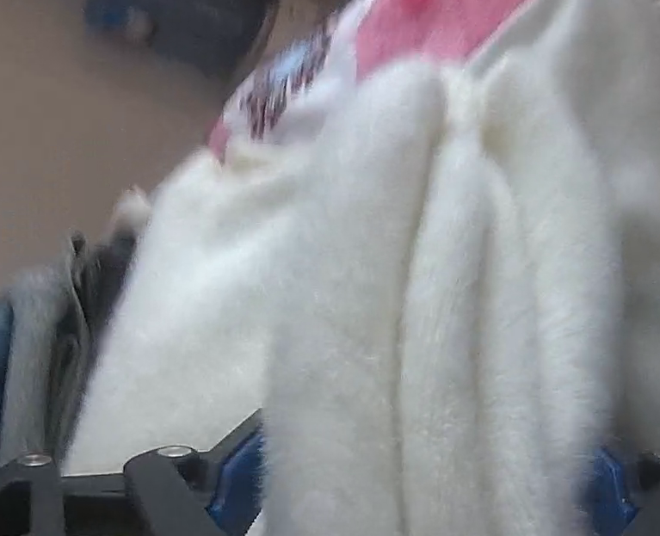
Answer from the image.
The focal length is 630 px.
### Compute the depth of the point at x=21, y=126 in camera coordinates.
About 47.4 in.

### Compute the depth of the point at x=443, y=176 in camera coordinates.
About 5.8 in.

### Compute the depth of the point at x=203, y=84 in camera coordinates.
About 58.3 in.

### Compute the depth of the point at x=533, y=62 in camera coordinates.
About 6.4 in.

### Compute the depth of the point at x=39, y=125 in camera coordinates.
About 48.4 in.

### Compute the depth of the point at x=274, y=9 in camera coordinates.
About 53.5 in.

